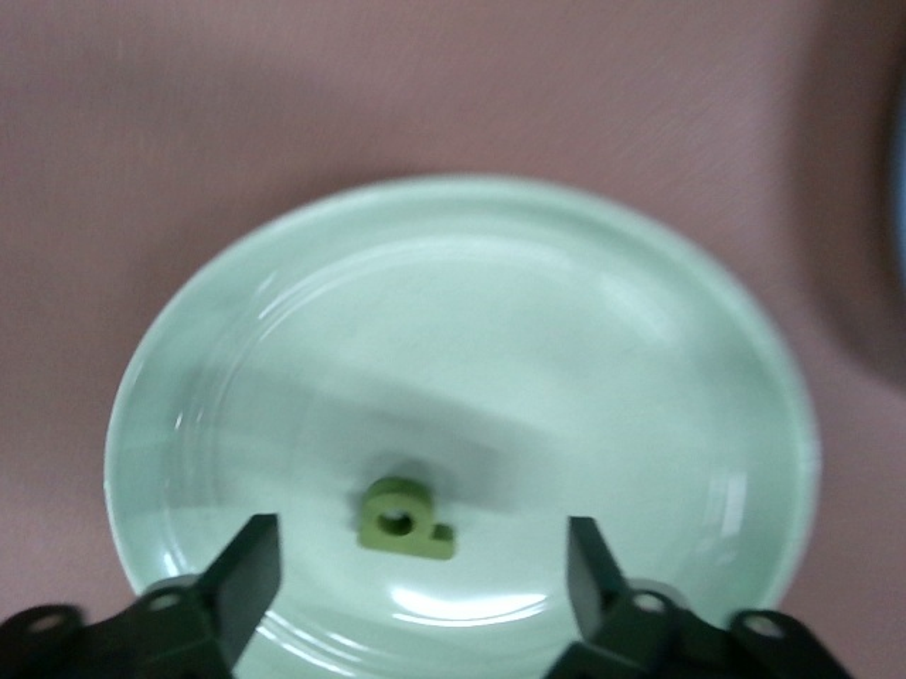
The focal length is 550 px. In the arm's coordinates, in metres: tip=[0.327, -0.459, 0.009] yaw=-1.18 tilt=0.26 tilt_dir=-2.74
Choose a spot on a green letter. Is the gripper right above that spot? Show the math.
Green letter: at (404, 515)
Going straight down, the gripper lands at: (424, 539)
Error right in the picture ≈ -0.007 m
Error up in the picture ≈ 0.004 m
Picture right, in the arm's axes = (cos(yaw), sin(yaw)) = (cos(-1.18), sin(-1.18)) = (0.381, -0.925)
Picture up, in the arm's axes = (-sin(yaw), cos(yaw)) = (0.925, 0.381)
Move = error right × picture right + error up × picture up = -0.007 × (0.381, -0.925) + 0.004 × (0.925, 0.381) = (0.001, 0.008) m
New position = tip + move = (0.327, -0.459) + (0.001, 0.008) = (0.328, -0.451) m
Length of the move = √(0.001² + 0.008²) = 0.008 m
Lined up (within 0.02 m)? 0.008 < 0.02, so yes
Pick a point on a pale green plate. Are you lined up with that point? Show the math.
Pale green plate: at (467, 310)
Going straight down, the gripper lands at: (424, 539)
Error right in the picture ≈ 0.014 m
Error up in the picture ≈ 0.072 m
Picture right, in the arm's axes = (cos(yaw), sin(yaw)) = (cos(-1.18), sin(-1.18)) = (0.381, -0.925)
Picture up, in the arm's axes = (-sin(yaw), cos(yaw)) = (0.925, 0.381)
Move = error right × picture right + error up × picture up = 0.014 × (0.381, -0.925) + 0.072 × (0.925, 0.381) = (0.072, 0.014) m
New position = tip + move = (0.327, -0.459) + (0.072, 0.014) = (0.399, -0.445) m
Length of the move = √(0.072² + 0.014²) = 0.073 m
Lined up (within 0.02 m)? 0.073 ≥ 0.02, so no
